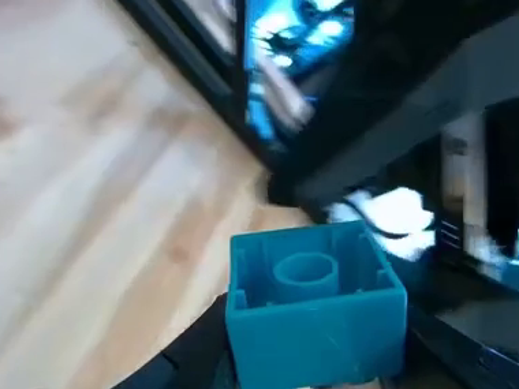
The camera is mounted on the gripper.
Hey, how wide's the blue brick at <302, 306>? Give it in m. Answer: That'd be about 0.032m.
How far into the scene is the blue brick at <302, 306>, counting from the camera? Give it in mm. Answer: That's 80mm.
